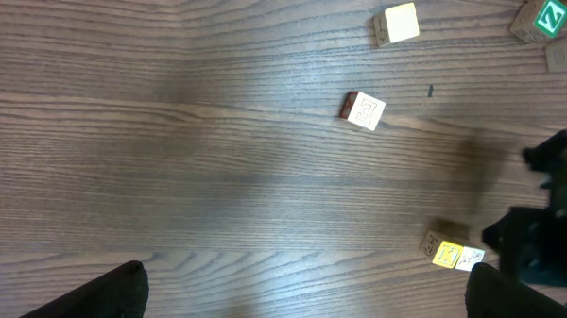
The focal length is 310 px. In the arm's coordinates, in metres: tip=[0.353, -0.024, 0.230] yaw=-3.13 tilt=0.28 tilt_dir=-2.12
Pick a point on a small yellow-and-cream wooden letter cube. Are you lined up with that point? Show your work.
Small yellow-and-cream wooden letter cube: at (394, 23)
Going straight down, the gripper lands at: (268, 152)
Gap right in the image ≈ 0.117 m
Gap up in the image ≈ 0.126 m
Image right, in the arm's axes = (cos(yaw), sin(yaw)) = (cos(-3.13), sin(-3.13)) = (-1.000, -0.012)
Image up, in the arm's axes = (-sin(yaw), cos(yaw)) = (0.012, -1.000)
Move = gap right × image right + gap up × image up = 0.117 × (-1.000, -0.012) + 0.126 × (0.012, -1.000) = (-0.115, -0.127) m
Target = tip + move = (0.353, -0.024) + (-0.115, -0.127) = (0.238, -0.151) m
Distance to move = √((-0.115)² + (-0.127)²) = 0.171 m
Lined up (within 0.02 m)? 0.171 ≥ 0.02, so no
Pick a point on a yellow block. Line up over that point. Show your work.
Yellow block: at (447, 256)
Going straight down, the gripper lands at: (268, 152)
Gap right in the image ≈ 0.203 m
Gap up in the image ≈ -0.120 m
Image right, in the arm's axes = (cos(yaw), sin(yaw)) = (cos(-3.13), sin(-3.13)) = (-1.000, -0.012)
Image up, in the arm's axes = (-sin(yaw), cos(yaw)) = (0.012, -1.000)
Move = gap right × image right + gap up × image up = 0.203 × (-1.000, -0.012) + (-0.120) × (0.012, -1.000) = (-0.204, 0.118) m
Target = tip + move = (0.353, -0.024) + (-0.204, 0.118) = (0.149, 0.094) m
Distance to move = √((-0.204)² + 0.118²) = 0.236 m
Lined up to begin with (within 0.02 m)? 0.236 ≥ 0.02, so no
